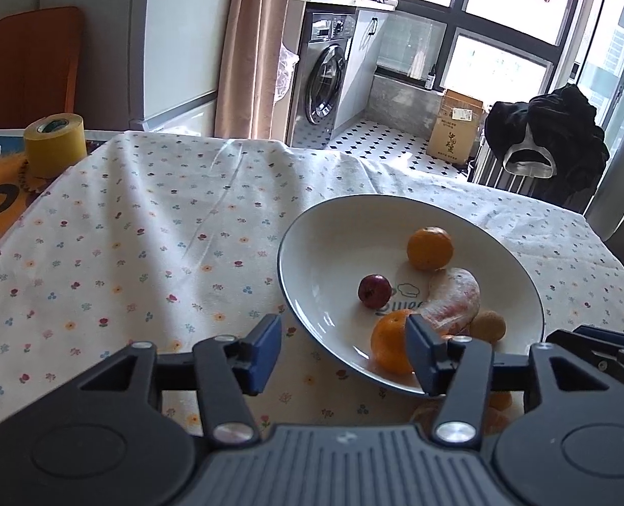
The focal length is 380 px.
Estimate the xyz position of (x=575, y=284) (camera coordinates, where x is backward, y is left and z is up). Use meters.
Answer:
(-0.345, -0.290, -0.039)

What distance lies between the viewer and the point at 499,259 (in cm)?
30.6

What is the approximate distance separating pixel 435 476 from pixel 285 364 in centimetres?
19.4

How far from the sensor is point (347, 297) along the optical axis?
0.28 m

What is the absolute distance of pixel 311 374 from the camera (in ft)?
0.77

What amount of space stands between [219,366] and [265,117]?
1302 millimetres

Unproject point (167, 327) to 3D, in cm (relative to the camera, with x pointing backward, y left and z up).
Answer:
(-22.8, 9.3, -4.8)

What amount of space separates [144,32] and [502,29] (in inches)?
94.37

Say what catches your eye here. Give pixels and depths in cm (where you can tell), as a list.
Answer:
- orange chair (23,60)
- yellow tape roll (53,144): 33.9 cm
- mandarin (429,248): 30.6 cm
- small red fruit (374,291): 27.2 cm
- peeled pomelo segment (453,300): 26.8 cm
- round brown fruit (488,327): 25.1 cm

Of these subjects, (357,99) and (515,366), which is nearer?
(515,366)

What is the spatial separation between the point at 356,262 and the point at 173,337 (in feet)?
0.52

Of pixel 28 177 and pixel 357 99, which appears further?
pixel 357 99

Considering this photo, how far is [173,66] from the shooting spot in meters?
0.86

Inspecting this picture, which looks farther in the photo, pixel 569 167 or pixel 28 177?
pixel 569 167

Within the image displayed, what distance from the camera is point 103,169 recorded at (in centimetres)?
36.8

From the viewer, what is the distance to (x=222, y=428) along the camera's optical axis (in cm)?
6.2

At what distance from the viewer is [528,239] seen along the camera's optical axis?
0.40m

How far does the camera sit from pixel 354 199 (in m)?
0.33
